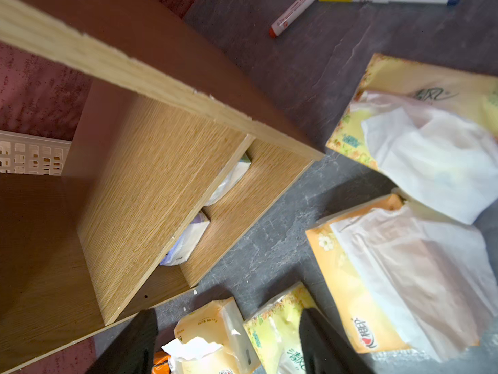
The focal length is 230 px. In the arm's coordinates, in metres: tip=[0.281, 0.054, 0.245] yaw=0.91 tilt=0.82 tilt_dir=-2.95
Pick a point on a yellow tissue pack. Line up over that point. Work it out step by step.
Yellow tissue pack: pixel (450, 96)
Going straight down, the gripper lands at: (335, 253)
Gap right in the picture ≈ 0.086 m
Gap up in the picture ≈ 0.125 m
Picture right, in the arm's axes = (cos(yaw), sin(yaw)) = (cos(0.91), sin(0.91)) = (0.614, 0.790)
Picture up, in the arm's axes = (-sin(yaw), cos(yaw)) = (-0.790, 0.614)
Move = gap right × picture right + gap up × picture up = 0.086 × (0.614, 0.790) + 0.125 × (-0.790, 0.614) = (-0.046, 0.145) m
New position = tip + move = (0.281, 0.054) + (-0.046, 0.145) = (0.235, 0.199) m
Distance to move = √((-0.046)² + 0.145²) = 0.152 m
Lined up to begin with (within 0.02 m)? 0.152 ≥ 0.02, so no
